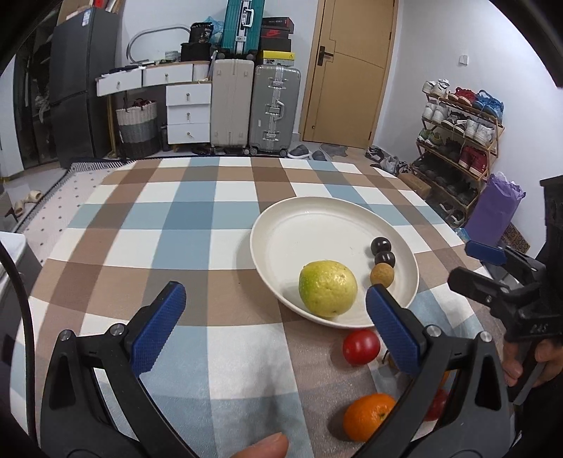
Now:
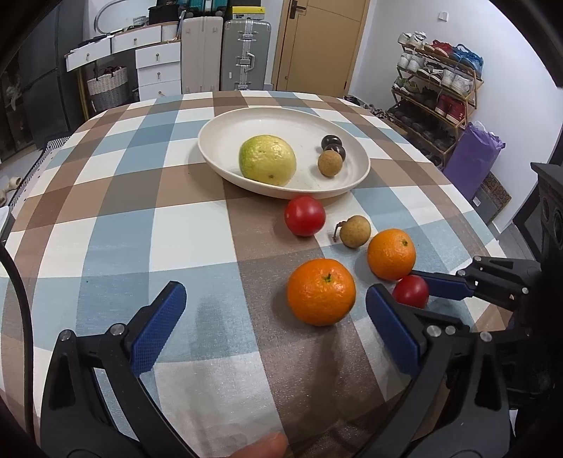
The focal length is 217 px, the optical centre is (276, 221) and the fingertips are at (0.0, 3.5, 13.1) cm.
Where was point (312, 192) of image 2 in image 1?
[370, 325]
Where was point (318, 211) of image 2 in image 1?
[374, 344]
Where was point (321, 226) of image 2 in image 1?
[375, 356]
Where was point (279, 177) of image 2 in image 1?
[340, 311]
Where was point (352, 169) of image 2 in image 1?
[399, 279]
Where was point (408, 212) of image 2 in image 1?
[445, 317]
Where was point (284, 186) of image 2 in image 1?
[344, 319]
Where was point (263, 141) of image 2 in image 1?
[328, 273]
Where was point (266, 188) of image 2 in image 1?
[327, 323]
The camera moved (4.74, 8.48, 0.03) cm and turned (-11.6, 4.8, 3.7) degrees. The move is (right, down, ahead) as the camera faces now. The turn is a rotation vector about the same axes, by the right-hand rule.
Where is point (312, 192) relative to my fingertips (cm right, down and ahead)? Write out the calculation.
In image 1: (370, 325)
Lens distortion: too large to triangulate
Depth ~ 20.2 cm
Right of the camera = (x - centre x) * depth / focal length = (312 - 276) * 20.2 / 217 = 3.4 cm
Down from the camera = (y - centre y) * depth / focal length = (192 - 221) * 20.2 / 217 = -2.7 cm
From the fingertips = (right, down, depth) - fingertips = (3.4, -2.7, 20.2) - (0.0, 3.5, 13.1) = (3.4, -6.2, 7.1) cm
If I closed now, would that point be between the fingertips? no
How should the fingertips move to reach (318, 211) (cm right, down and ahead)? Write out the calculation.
In image 1: (374, 344)
Lens distortion: too large to triangulate
Depth ~ 18.7 cm
Right of the camera = (x - centre x) * depth / focal length = (318 - 276) * 18.7 / 217 = 3.6 cm
Down from the camera = (y - centre y) * depth / focal length = (211 - 221) * 18.7 / 217 = -0.9 cm
From the fingertips = (right, down, depth) - fingertips = (3.6, -0.9, 18.7) - (0.0, 3.5, 13.1) = (3.6, -4.4, 5.6) cm
If I closed now, would that point be between the fingertips? no
